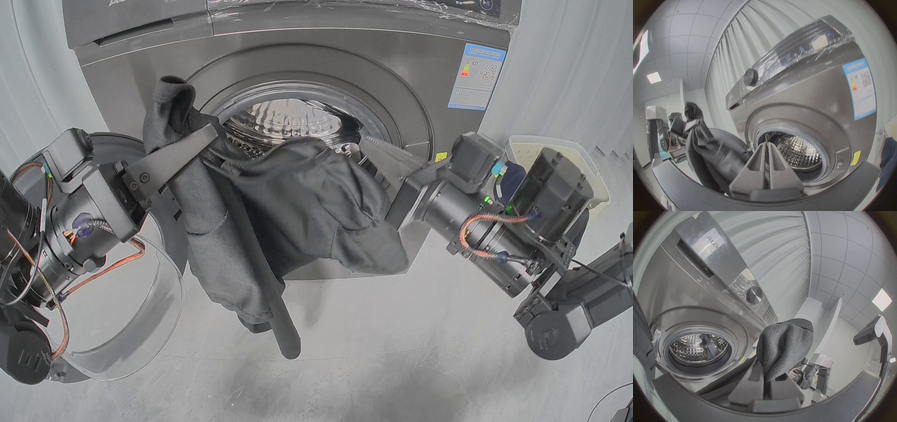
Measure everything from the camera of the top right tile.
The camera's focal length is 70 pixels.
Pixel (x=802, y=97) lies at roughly 15 centimetres from the camera.
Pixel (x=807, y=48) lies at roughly 11 centimetres from the camera.
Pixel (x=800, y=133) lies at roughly 17 centimetres from the camera.
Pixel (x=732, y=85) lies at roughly 123 centimetres from the camera.
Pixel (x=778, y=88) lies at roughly 18 centimetres from the camera.
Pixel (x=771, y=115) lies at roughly 23 centimetres from the camera.
